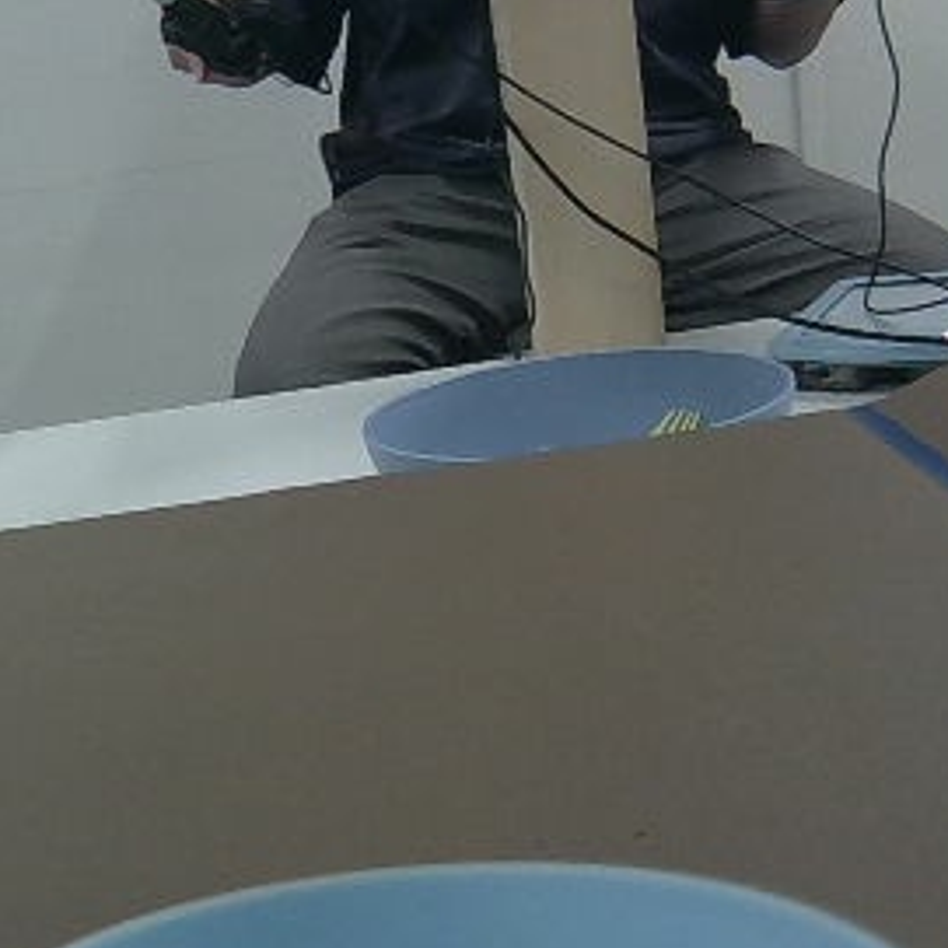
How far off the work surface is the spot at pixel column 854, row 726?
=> roughly 0.00 m
